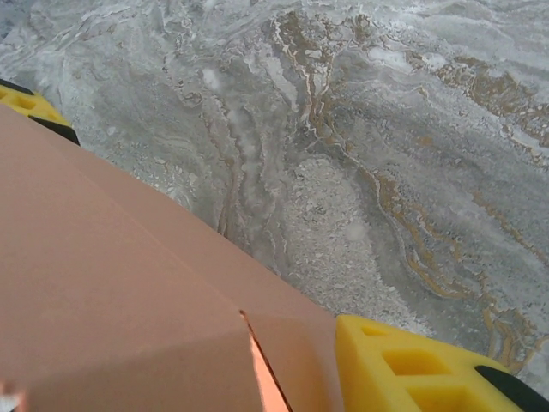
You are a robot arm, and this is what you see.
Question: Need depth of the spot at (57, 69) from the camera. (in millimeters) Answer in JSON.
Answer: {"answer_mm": 421}

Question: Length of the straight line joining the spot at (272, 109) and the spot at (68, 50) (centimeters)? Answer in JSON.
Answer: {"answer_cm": 33.5}

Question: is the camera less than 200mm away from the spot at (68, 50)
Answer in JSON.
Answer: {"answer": false}

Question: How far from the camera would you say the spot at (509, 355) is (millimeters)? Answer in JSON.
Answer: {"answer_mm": 158}

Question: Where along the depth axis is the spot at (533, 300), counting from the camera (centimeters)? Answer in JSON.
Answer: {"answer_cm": 16.3}

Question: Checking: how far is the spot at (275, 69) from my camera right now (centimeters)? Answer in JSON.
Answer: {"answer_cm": 28.5}

